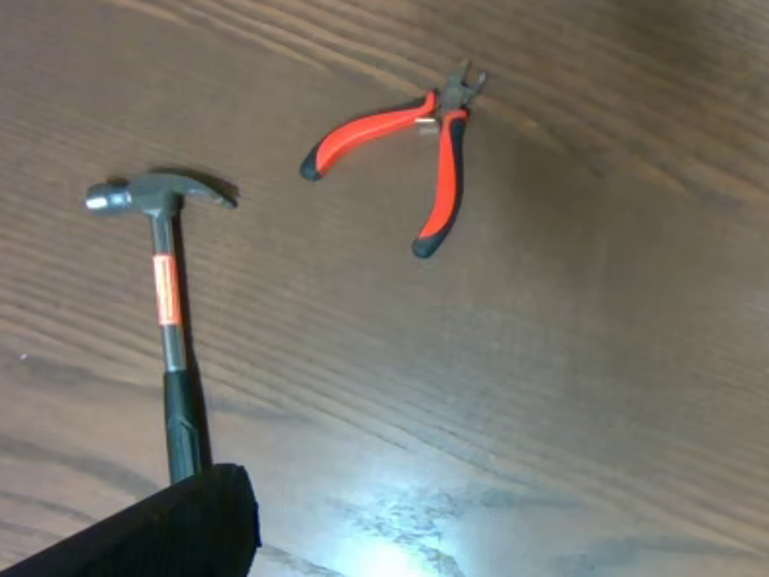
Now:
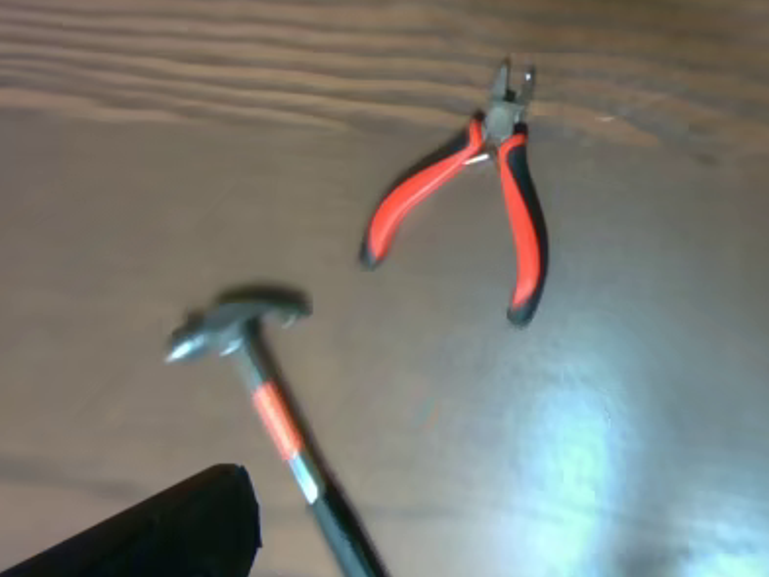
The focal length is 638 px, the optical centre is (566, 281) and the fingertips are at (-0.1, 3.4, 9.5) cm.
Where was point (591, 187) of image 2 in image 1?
[508, 170]
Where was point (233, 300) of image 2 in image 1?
[166, 172]
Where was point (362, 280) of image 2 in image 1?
[293, 191]
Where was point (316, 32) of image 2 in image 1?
out of view
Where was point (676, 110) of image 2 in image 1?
[583, 132]
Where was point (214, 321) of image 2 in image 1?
[138, 186]
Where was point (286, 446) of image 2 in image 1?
[165, 314]
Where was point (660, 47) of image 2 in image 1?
[581, 87]
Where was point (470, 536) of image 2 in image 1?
[312, 448]
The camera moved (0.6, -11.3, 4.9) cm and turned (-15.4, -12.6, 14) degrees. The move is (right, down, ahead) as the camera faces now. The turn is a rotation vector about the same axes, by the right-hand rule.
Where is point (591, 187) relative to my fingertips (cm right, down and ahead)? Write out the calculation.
In image 1: (508, 170)
Lens distortion: small
With the camera's turn undone = (508, 170) rotated by (15.4, 12.6, -14) degrees = (600, -17)
Shift in y = -17 - 187 = -204 px
Pixels from centre = -17 - 281 = -298 px
Depth = (focal length × move down - pixels from centre × move ahead) / shift = (638 × (-11.3) - (-298) × 4.9) / (-204) = (-7209.4 - (-1460.2)) / (-204) = -5749.2 / (-204) = 28.2 cm
Right of the camera = (x - centre x) × depth / focal length = (591 - 566) × 28.2 / 638 = 1.1 cm
Down from the camera = (y - centre y) × depth / focal length = (187 - 281) × 28.2 / 638 = -4.2 cm
Offset = (right, down, depth) - fingertips = (1.1, -4.2, 28.2) - (-0.1, 3.4, 9.5) = (1.2, -7.6, 18.7) cm
Between the fingers? no
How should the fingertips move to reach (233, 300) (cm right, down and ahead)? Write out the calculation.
In image 1: (166, 172)
Lens distortion: small
With the camera's turn undone = (166, 172) rotated by (15.4, 12.6, -14) degrees = (289, 89)
Shift in y = 89 - 300 = -211 px
Pixels from centre = 89 - 281 = -192 px
Depth = (focal length × move down - pixels from centre × move ahead) / shift = (638 × (-11.3) - (-192) × 4.9) / (-211) = (-7209.4 - (-940.8)) / (-211) = -6268.6 / (-211) = 29.7 cm
Right of the camera = (x - centre x) × depth / focal length = (233 - 566) × 29.7 / 638 = -15.5 cm
Down from the camera = (y - centre y) × depth / focal length = (300 - 281) × 29.7 / 638 = 0.9 cm
Offset = (right, down, depth) - fingertips = (-15.5, 0.9, 29.7) - (-0.1, 3.4, 9.5) = (-15.4, -2.5, 20.2) cm
Between the fingers? no
